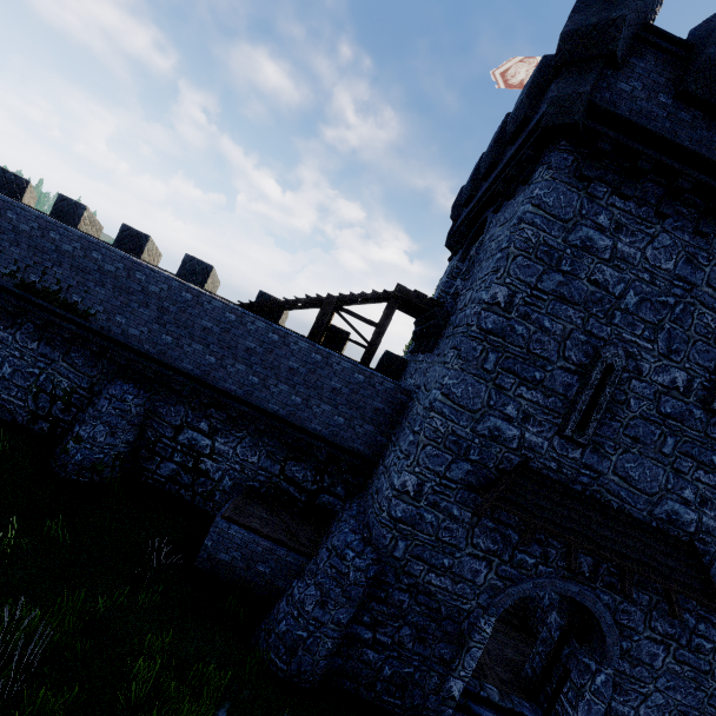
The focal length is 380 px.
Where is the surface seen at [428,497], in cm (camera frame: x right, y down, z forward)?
(167, 333, 891)

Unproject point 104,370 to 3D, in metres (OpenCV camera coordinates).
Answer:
(-8.40, 0.42, 12.49)

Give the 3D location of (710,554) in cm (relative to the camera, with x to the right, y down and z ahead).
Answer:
(843, 469, 892)

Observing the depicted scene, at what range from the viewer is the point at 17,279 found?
12.0 m

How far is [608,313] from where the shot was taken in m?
8.90

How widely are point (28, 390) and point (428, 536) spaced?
13473 millimetres

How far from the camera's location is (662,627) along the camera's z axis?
8.92 m

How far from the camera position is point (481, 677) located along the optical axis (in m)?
10.1

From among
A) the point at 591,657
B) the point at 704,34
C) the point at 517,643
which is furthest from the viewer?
the point at 517,643

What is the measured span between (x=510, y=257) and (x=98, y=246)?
40.2 ft

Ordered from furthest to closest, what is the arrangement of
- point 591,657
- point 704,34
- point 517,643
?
point 517,643 > point 591,657 > point 704,34

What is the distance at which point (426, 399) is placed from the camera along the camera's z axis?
31.3 ft

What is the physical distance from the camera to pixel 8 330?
12486 mm

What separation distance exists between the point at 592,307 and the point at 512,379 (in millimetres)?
2527

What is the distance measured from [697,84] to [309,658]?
14.8m

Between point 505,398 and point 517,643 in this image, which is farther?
point 517,643

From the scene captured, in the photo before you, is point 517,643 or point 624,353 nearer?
point 624,353

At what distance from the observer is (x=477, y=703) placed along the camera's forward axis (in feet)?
30.7

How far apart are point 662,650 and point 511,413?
6.78 meters

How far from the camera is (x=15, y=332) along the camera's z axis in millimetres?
12492

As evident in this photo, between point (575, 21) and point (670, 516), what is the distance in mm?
11636

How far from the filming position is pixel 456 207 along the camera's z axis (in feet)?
61.3

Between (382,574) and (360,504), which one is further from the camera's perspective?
(360,504)
